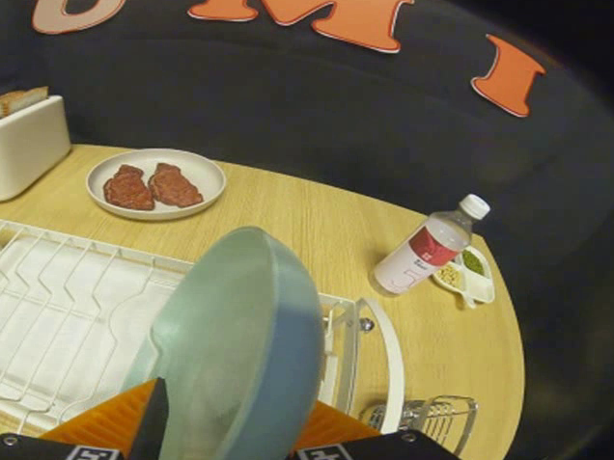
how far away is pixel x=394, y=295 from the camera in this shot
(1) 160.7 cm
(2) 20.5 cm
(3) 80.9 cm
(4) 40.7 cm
4
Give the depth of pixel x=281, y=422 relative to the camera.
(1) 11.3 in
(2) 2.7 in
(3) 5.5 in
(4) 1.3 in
2
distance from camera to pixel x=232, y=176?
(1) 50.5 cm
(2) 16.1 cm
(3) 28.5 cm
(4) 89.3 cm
1
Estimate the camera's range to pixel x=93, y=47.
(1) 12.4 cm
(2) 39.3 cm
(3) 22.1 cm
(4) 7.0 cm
2
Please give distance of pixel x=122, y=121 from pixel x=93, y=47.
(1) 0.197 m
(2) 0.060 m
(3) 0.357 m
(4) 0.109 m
1
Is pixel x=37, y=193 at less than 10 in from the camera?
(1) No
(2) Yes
1
